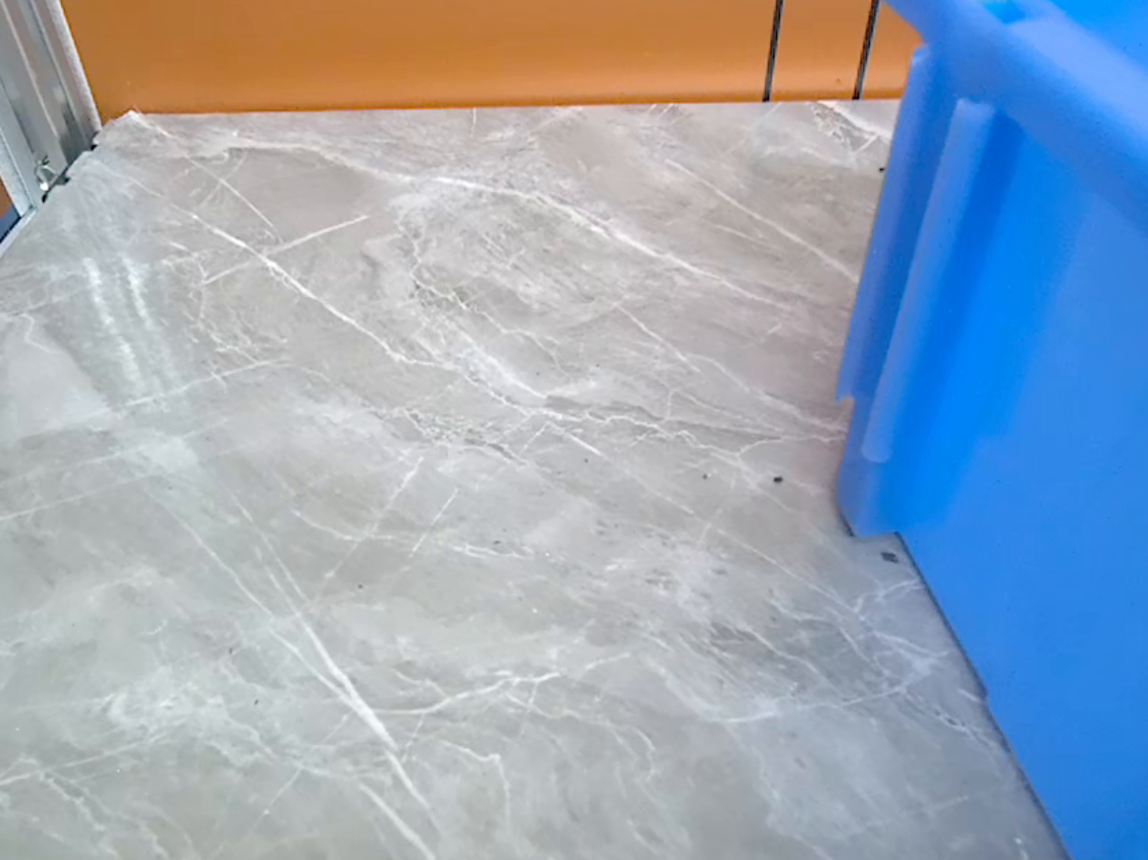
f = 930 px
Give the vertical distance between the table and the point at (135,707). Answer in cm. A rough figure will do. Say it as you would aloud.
zero centimetres

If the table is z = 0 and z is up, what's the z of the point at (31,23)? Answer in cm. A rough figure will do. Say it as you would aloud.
three centimetres

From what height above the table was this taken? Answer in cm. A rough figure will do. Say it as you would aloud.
eighteen centimetres

